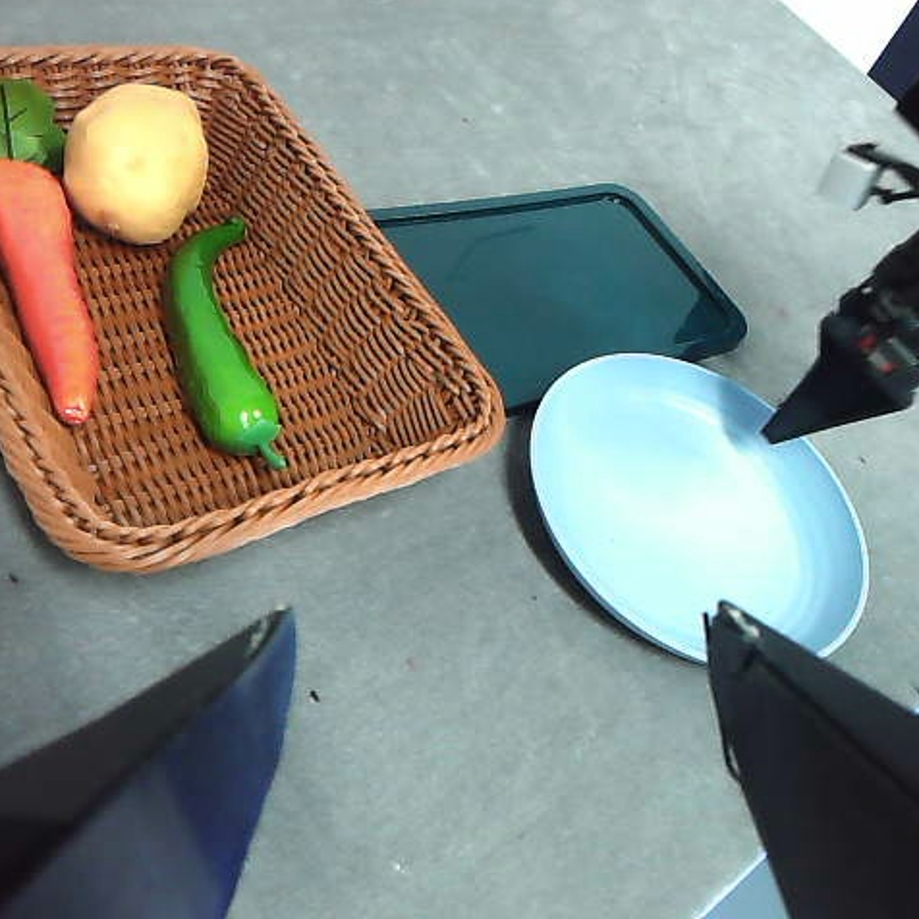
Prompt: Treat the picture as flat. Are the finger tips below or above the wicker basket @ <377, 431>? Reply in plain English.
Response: In the picture, the finger tips are below the wicker basket @ <377, 431>.

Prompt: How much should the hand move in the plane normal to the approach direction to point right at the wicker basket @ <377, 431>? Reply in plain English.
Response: To line the gripper up with the wicker basket @ <377, 431> in its own frame, it should move 6.3 centimeters left and 6.7 centimeters down.

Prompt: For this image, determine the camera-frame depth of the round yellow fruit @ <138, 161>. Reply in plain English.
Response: Relative to the camera, the round yellow fruit @ <138, 161> sits at a depth of 41.0 centimeters.

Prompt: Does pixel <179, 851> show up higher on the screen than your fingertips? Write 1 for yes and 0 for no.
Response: 0.

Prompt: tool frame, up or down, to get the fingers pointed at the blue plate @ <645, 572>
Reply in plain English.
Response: In the gripper's own frame, pointing straight at the blue plate @ <645, 572> requires the gripper to move down.

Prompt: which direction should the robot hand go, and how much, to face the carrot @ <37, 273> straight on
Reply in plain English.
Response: The sideways and vertical offset from the gripper's axis to the carrot @ <37, 273> is 20.0 centimeters left and 1.3 centimeters up.

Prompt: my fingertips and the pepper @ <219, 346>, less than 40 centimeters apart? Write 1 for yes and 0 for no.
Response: 1

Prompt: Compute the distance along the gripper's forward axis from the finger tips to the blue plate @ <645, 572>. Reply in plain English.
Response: The approach-axis offset between the TCP and the blue plate @ <645, 572> is 28.4 centimeters.

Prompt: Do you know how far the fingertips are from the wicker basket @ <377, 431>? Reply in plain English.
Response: Straight-line range from the fingertips to the wicker basket @ <377, 431>: 30.7 centimeters.

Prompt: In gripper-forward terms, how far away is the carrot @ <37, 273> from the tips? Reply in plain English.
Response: The forward offset of the carrot @ <37, 273> from the gripper's fingertips along the gripper's pointing direction is 26.6 centimeters.

